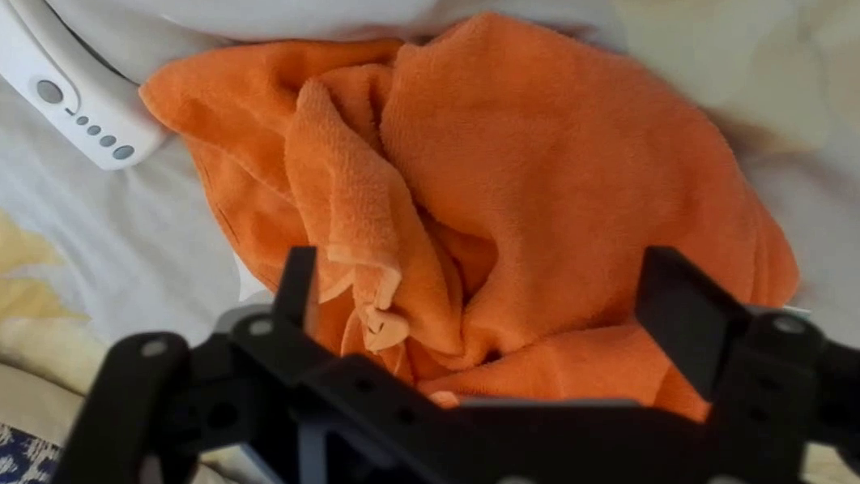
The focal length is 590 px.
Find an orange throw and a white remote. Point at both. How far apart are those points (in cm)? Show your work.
Orange throw: at (483, 160), depth ≈ 27.4 cm
White remote: at (84, 97), depth ≈ 33.6 cm
Offset across the image ≈ 21.6 cm
Depth offset = 33.6 − 27.4 = 6.2 cm
Straight-line distance = √(offset across the image² + depth offset²) = √(21.6² + 6.2²) = 22.5 cm
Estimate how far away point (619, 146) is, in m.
0.283
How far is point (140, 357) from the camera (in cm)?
10.4
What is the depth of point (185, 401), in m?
0.108
